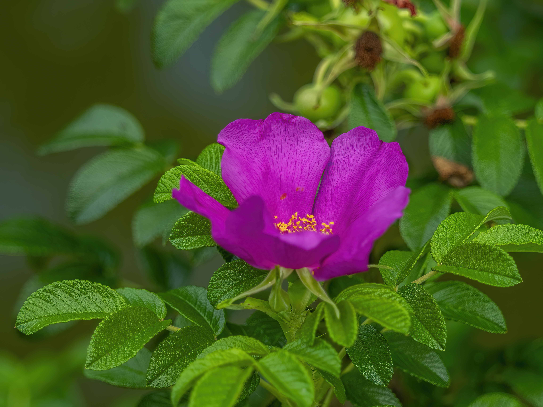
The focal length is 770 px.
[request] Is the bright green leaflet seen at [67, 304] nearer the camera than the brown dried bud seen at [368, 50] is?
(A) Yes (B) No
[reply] A
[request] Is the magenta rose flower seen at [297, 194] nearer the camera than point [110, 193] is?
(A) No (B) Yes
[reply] B
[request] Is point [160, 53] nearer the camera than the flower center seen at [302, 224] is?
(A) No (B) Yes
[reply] A
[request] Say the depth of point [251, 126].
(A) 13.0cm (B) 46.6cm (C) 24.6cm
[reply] C
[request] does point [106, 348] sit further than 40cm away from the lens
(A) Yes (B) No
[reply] B
